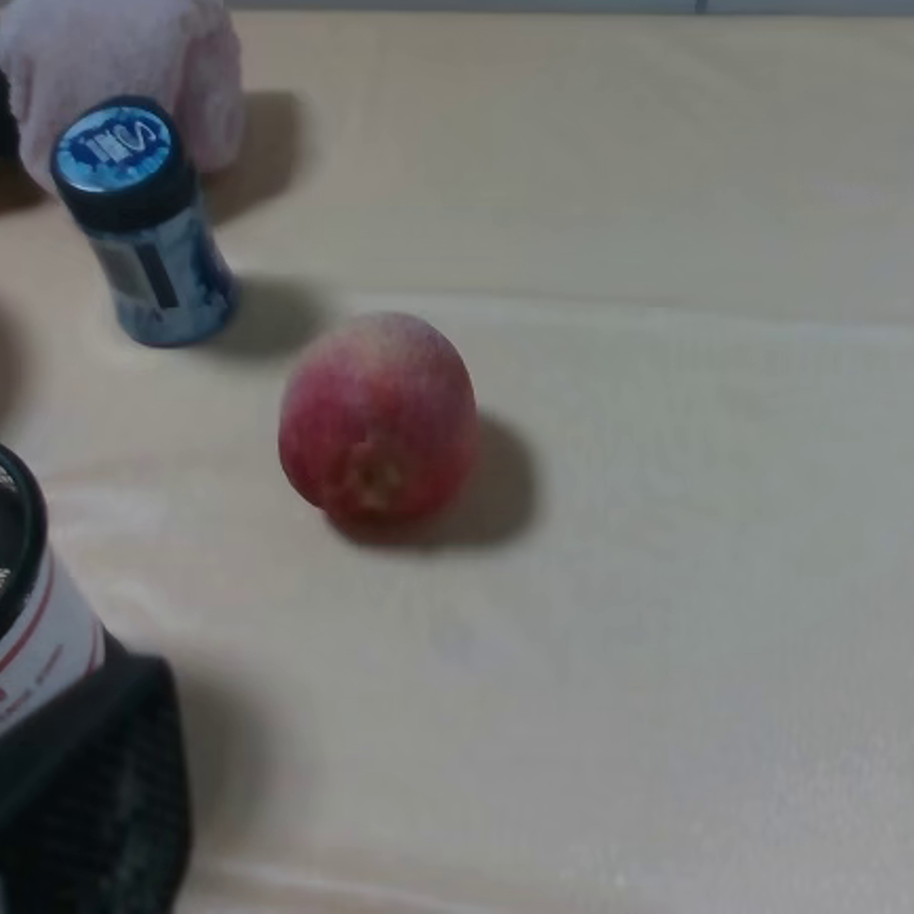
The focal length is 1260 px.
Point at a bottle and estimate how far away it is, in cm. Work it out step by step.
Location: (125, 175)
Edge pixels: (94, 109), (198, 339)
Span in pixels = sqrt((198 - 94)^2 + (339 - 109)^2) = 252 px
Actual span: about 9.6 cm
Depth = focal length * actual span / span in pixels = 1260 * 9.6 / 252 = 48.0 cm
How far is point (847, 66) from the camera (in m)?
0.639
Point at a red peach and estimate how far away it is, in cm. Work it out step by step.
Location: (378, 441)
Edge pixels: (378, 314), (378, 521)
Span in pixels = 521 - 314 = 207 px
Actual span: about 7.2 cm
Depth = focal length * actual span / span in pixels = 1260 * 7.2 / 207 = 43.8 cm
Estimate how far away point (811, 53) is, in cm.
64.7
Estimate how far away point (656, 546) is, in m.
0.448
